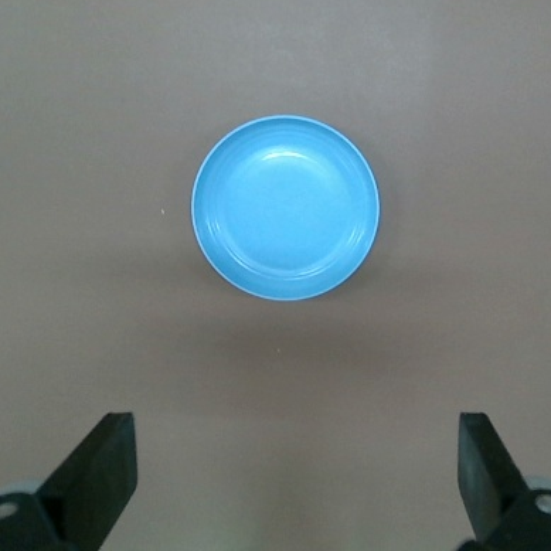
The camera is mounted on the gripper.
Input: Where is the blue plate at pixel x=286, y=196 left-right relative to the gripper fingers, and how far? [inches] Number only. Positive means right.
Output: -1.6
Input: What depth would a depth sensor at the camera report for the blue plate at pixel x=286, y=196? [inches] Number only.
Output: 23.5
Input: Tell me whether the blue plate at pixel x=286, y=196 is above or below the gripper axis in the wrist view, and how far. [inches] Number only. Use signs: + is up.
Output: 1.8
